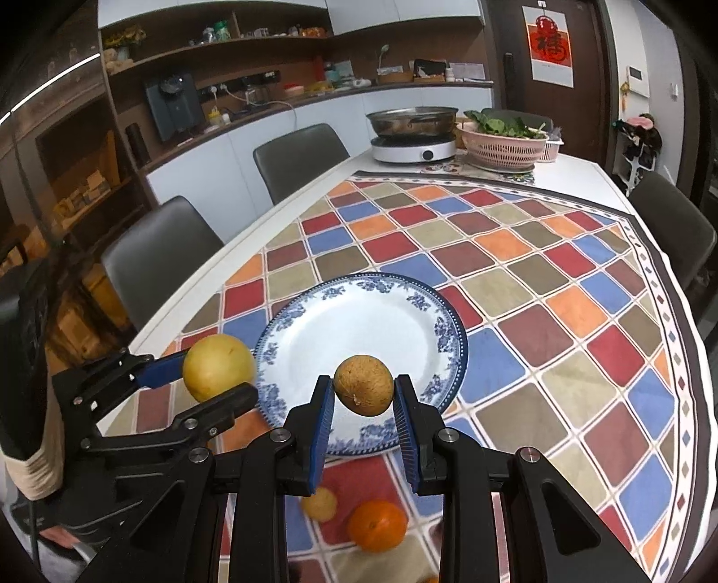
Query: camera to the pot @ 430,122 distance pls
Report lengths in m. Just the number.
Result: 0.550
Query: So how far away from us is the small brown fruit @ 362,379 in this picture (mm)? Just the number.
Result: 111
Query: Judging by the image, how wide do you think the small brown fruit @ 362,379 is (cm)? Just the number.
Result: 2.8
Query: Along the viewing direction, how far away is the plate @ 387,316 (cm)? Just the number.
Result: 30.0
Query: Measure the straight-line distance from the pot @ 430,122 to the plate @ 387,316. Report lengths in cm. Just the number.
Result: 54.4
